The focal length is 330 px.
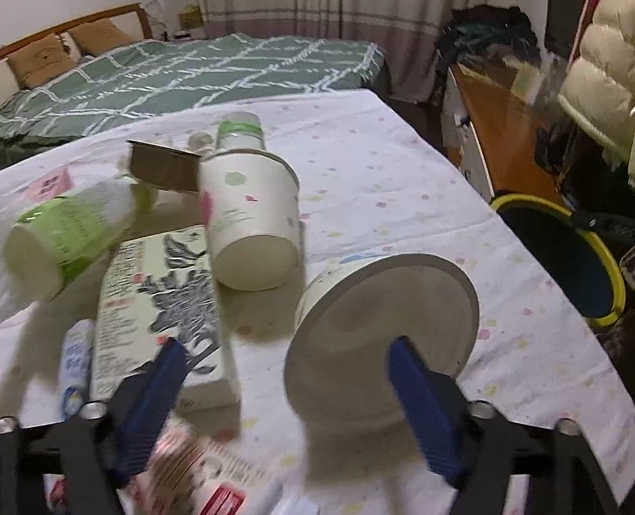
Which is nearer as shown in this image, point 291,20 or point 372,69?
point 372,69

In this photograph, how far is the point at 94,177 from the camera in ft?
1.03

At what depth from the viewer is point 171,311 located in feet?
0.54

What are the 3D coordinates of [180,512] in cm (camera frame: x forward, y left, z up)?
(8.5, 4.6, -9.1)

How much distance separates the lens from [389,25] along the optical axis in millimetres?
2341

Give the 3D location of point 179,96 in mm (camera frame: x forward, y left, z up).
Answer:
(1052, 495, 599)

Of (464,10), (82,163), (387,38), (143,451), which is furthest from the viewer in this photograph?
(387,38)

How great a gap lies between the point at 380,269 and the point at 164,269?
0.435 ft

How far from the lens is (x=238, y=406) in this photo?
160 mm

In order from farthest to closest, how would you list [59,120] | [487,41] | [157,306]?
[487,41] → [59,120] → [157,306]

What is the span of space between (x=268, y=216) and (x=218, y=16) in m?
3.46

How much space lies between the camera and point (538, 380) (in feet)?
0.57

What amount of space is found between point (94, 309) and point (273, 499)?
0.18m

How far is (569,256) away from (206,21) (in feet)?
11.59

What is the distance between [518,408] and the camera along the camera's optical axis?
16.1 centimetres

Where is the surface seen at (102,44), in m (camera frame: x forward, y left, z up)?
(1.702, 1.534, 1.602)

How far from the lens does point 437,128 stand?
91.63 inches

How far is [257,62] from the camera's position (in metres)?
1.40

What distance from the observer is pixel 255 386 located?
0.554 feet

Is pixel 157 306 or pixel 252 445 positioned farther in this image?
pixel 157 306

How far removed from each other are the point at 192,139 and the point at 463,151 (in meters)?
1.09

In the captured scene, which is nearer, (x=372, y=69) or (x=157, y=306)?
(x=157, y=306)

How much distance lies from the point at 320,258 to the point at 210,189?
0.09 metres
